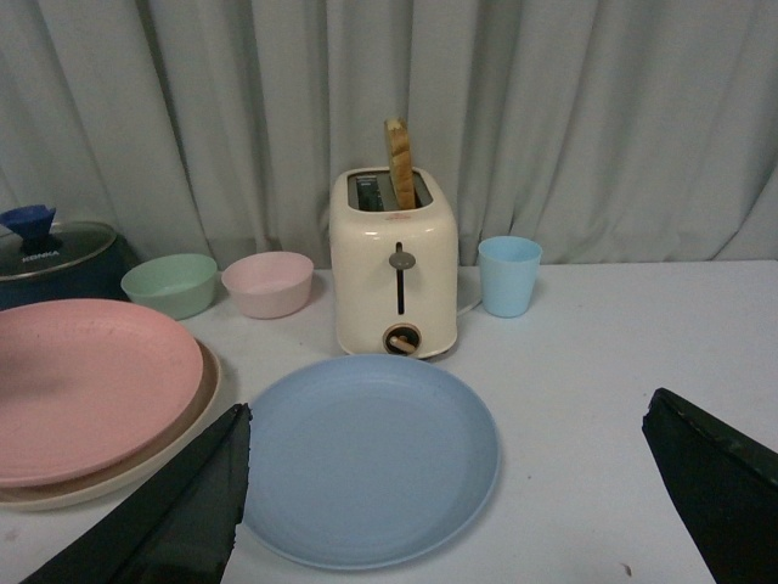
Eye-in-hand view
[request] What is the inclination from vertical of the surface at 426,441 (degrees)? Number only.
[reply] 87
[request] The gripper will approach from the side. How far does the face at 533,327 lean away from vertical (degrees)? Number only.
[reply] 90
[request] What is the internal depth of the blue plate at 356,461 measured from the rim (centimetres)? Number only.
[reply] 1.9
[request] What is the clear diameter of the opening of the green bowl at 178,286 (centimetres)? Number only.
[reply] 10.6
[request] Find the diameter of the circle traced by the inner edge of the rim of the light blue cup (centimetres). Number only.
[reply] 6.5
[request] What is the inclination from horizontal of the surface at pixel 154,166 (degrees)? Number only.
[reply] 84
